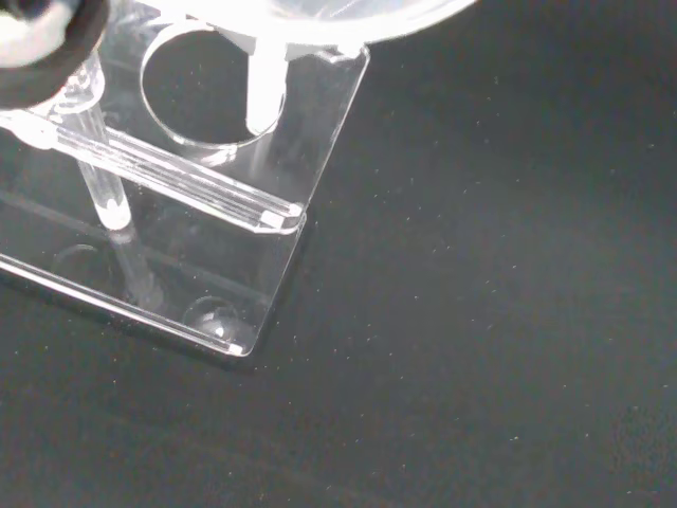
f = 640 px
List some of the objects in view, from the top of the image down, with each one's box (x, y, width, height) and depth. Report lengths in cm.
1. clear acrylic rack: [0, 0, 369, 357], 19.9 cm
2. clear plastic tube: [53, 53, 78, 178], 19.9 cm

